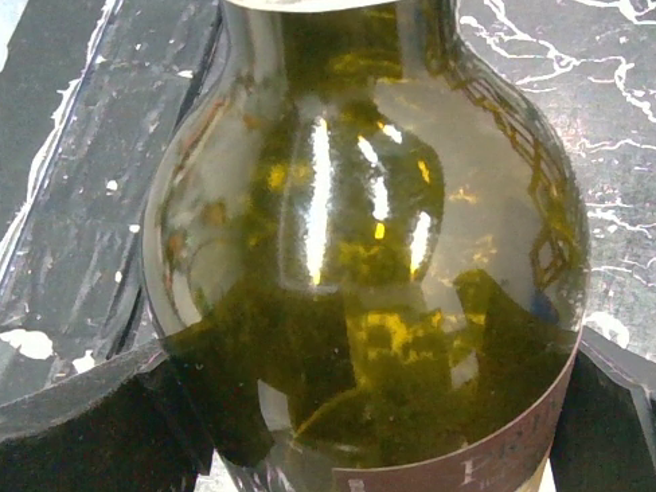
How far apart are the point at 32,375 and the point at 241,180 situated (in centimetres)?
28.1

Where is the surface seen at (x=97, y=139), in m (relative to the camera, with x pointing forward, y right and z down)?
(0.344, -0.129, -0.061)

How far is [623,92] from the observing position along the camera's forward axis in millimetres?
297

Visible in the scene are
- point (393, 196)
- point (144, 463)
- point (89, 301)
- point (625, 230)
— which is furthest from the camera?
point (89, 301)

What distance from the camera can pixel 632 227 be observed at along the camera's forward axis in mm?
275

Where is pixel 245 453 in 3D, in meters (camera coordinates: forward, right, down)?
(0.091, -0.012, 0.032)

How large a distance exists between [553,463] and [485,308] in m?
0.069

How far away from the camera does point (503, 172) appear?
0.241 feet

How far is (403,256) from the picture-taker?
0.068 metres

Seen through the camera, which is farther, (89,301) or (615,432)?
(89,301)

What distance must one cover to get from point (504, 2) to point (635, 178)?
127 millimetres

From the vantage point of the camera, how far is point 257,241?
0.238ft

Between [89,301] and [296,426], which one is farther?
[89,301]

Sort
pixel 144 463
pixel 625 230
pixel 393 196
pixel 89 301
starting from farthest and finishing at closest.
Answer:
1. pixel 89 301
2. pixel 625 230
3. pixel 144 463
4. pixel 393 196

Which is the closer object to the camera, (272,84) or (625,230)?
(272,84)

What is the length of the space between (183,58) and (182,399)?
28.5cm

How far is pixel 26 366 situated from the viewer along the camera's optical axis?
1.017 ft

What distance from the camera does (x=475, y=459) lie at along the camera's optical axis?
0.269ft

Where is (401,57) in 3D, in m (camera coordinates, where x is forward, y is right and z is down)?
(0.068, 0.009, -0.022)

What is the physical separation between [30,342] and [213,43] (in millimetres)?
194

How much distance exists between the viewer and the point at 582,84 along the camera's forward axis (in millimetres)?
303

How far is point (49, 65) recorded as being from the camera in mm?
360

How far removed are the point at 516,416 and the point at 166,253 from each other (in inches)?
2.14
